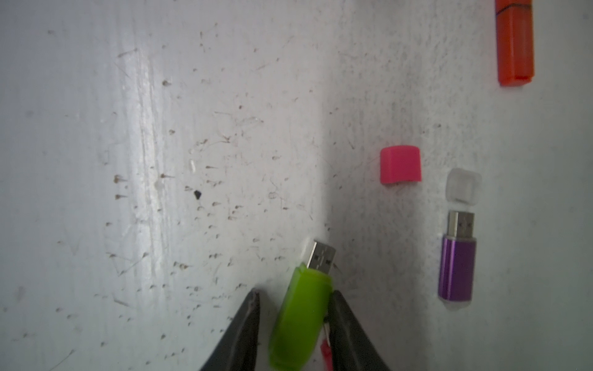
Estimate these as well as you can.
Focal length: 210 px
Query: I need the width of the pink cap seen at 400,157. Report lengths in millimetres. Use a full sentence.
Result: To fit around the pink cap seen at 400,157, the fingers should spread 20 millimetres.
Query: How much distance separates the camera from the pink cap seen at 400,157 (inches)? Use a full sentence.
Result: From where the picture was taken, the pink cap seen at 400,157 is about 4.1 inches away.
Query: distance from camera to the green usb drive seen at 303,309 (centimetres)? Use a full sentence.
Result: The camera is separated from the green usb drive seen at 303,309 by 9.2 centimetres.
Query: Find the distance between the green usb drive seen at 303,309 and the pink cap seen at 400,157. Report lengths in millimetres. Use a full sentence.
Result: The Euclidean distance from the green usb drive seen at 303,309 to the pink cap seen at 400,157 measures 81 millimetres.
